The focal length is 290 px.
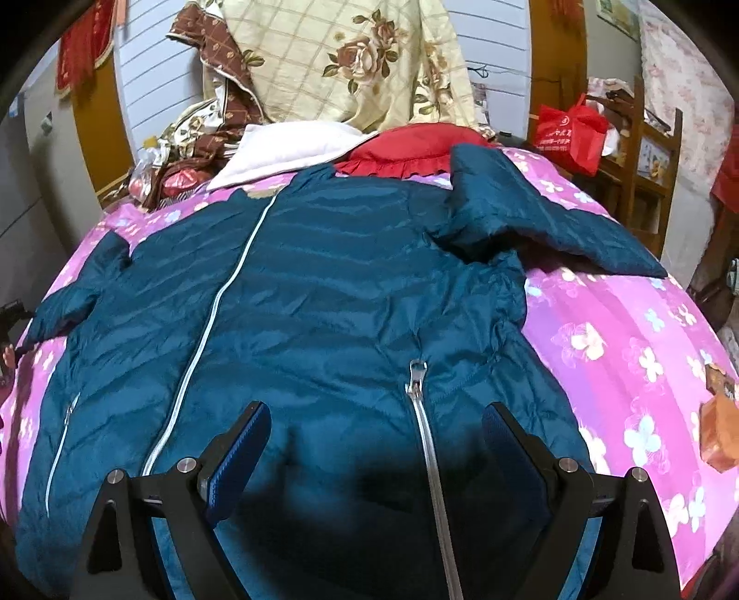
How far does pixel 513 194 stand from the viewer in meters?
0.236

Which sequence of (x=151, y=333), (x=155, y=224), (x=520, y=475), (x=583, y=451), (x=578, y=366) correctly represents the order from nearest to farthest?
(x=520, y=475), (x=583, y=451), (x=578, y=366), (x=151, y=333), (x=155, y=224)

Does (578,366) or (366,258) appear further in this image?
(366,258)

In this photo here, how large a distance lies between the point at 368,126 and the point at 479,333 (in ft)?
3.114

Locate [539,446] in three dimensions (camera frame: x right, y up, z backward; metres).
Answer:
(0.055, -0.039, -0.076)

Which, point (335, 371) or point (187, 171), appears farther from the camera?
point (187, 171)

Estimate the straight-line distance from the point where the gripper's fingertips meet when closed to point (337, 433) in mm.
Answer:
32

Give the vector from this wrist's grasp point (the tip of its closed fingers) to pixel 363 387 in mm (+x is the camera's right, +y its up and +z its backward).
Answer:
(-6, 2, -36)

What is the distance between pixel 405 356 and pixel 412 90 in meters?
0.979

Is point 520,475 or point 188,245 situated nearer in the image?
point 520,475

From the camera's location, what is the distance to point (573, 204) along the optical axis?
1.410ft

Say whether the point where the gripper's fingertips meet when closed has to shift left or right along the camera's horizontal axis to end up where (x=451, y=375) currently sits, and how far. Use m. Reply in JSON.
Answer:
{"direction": "right", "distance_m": 0.048}

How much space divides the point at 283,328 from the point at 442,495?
153 millimetres

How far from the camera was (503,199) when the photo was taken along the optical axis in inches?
8.94

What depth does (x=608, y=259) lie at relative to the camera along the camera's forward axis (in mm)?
267

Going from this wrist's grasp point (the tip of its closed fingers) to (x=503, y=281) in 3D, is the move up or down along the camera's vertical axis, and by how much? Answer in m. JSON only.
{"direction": "up", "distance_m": 0.074}

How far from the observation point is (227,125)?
0.682 m

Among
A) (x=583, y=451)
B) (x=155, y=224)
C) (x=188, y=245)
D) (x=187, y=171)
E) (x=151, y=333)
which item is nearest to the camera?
(x=583, y=451)

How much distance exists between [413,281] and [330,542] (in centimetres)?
19.9

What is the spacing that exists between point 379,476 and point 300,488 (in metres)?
0.041

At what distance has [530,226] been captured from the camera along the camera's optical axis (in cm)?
21.5

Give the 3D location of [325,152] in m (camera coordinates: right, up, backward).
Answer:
(-0.107, 0.403, -0.559)

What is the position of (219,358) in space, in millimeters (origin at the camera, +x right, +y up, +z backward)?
(-114, -23, -191)

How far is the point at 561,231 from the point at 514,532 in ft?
0.905

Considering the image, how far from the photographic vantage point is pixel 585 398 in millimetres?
172

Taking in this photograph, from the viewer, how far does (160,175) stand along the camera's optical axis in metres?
0.641

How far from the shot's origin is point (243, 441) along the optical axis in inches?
3.32
